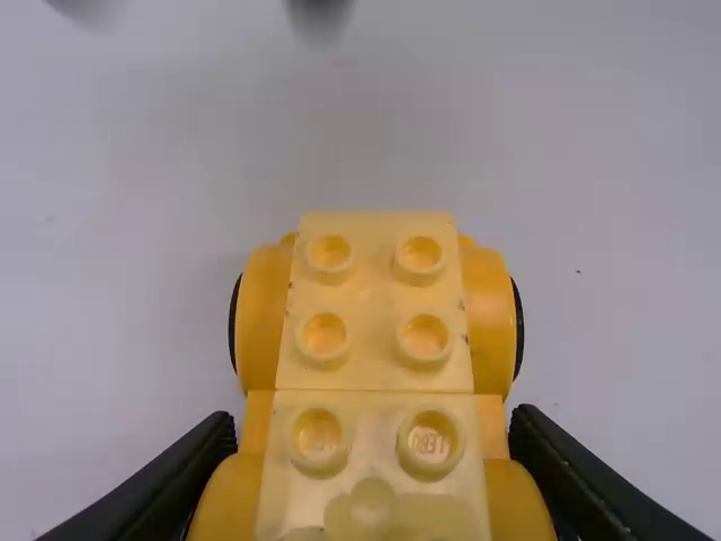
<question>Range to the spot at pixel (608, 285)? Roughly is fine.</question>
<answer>5 in</answer>
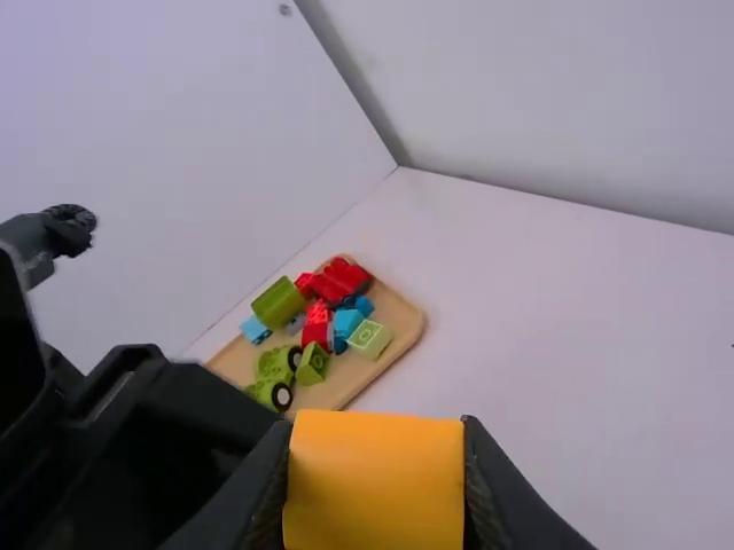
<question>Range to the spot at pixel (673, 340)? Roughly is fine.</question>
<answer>12 in</answer>
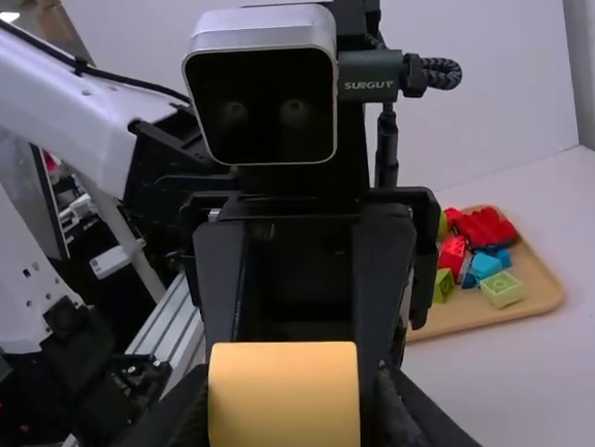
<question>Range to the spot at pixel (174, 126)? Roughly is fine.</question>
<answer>10 in</answer>
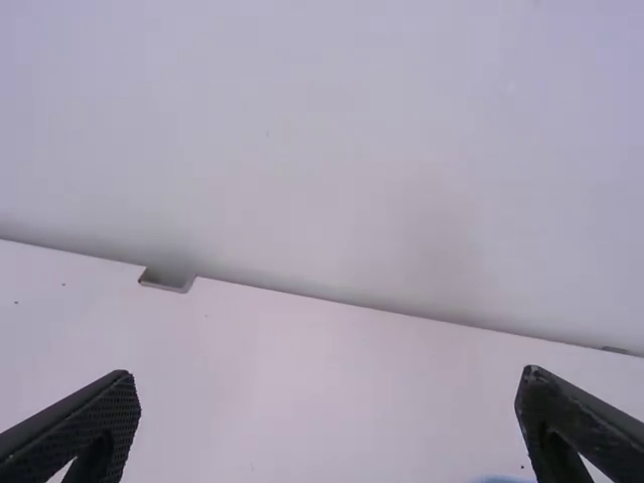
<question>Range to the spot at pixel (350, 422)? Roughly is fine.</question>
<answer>15 in</answer>
